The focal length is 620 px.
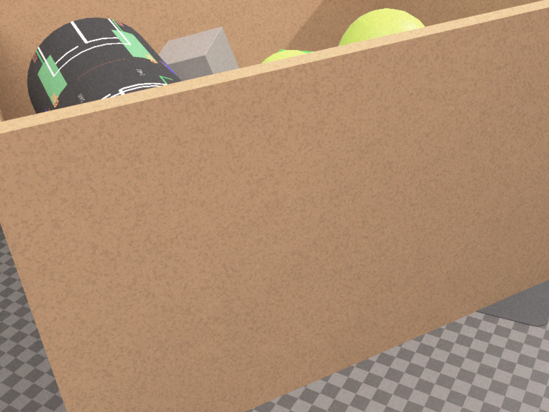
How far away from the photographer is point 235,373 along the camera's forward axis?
1.247 feet

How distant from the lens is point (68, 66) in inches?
14.34

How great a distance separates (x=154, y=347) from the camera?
34.2 cm

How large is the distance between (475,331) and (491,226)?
0.079 metres

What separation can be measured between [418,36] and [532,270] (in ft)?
0.772

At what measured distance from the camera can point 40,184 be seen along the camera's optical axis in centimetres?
27.1

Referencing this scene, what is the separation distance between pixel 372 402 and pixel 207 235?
167 millimetres

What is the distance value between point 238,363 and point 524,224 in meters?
0.225

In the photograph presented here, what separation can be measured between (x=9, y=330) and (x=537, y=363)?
15.18 inches

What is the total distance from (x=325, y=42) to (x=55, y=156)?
42.3 cm

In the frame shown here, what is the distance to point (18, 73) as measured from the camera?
520 mm

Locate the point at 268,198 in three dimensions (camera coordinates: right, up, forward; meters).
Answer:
(-0.003, 0.004, 0.330)

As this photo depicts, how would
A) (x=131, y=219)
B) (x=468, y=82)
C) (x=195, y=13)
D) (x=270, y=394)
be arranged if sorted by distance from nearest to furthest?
(x=131, y=219)
(x=468, y=82)
(x=270, y=394)
(x=195, y=13)

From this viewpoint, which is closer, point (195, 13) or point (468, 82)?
point (468, 82)

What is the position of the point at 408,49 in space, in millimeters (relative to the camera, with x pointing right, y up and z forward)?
(70, 82, 327)

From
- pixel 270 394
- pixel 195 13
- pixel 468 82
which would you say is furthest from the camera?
pixel 195 13

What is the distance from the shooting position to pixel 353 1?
2.067 ft

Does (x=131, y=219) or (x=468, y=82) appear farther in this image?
(x=468, y=82)

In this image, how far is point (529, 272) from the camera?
47.4 centimetres

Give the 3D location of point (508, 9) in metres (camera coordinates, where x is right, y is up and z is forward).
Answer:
(0.134, 0.112, 0.358)

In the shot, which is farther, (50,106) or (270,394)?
(270,394)

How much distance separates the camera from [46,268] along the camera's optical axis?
0.955ft

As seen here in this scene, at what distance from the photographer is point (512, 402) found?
0.394 metres
